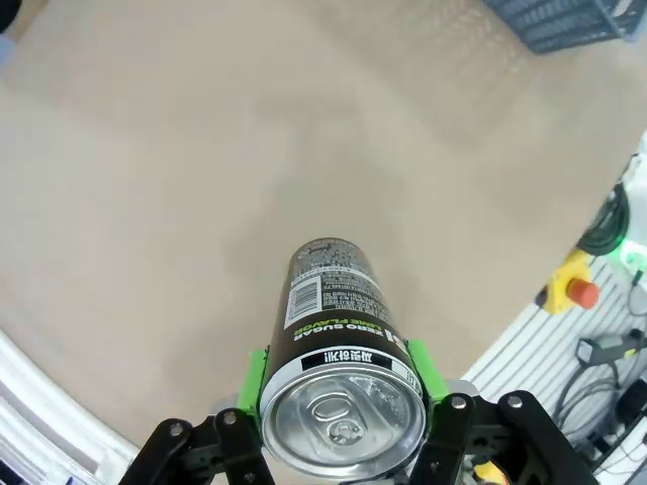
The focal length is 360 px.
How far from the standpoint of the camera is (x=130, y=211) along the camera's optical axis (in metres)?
0.286

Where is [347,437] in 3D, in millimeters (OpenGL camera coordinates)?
(5, -57, -109)

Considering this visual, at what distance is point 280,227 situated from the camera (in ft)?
0.997

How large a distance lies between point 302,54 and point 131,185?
0.184m

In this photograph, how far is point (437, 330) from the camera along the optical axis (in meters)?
0.342

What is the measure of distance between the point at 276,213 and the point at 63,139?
0.219 metres

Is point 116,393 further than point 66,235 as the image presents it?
Yes

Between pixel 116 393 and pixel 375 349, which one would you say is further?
pixel 116 393

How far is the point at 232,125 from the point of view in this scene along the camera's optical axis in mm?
280

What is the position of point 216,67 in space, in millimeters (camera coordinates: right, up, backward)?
(-96, 162, -267)

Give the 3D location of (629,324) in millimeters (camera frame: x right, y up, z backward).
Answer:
(591, -127, -546)

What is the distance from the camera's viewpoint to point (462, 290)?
0.335 meters

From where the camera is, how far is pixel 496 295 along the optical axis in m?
0.341

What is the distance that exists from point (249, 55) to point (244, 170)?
3.93 inches

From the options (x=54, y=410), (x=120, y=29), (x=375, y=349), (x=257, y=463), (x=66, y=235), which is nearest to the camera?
(x=257, y=463)

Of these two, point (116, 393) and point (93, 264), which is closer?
point (93, 264)

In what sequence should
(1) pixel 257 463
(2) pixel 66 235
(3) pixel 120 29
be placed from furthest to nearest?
(2) pixel 66 235
(3) pixel 120 29
(1) pixel 257 463

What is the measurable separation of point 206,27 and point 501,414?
0.334 metres

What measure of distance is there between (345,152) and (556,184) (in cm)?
22.1

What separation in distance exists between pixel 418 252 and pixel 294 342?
8.89 inches

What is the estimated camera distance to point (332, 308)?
13.0cm

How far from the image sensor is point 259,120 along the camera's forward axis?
281mm

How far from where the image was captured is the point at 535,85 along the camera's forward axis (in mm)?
295
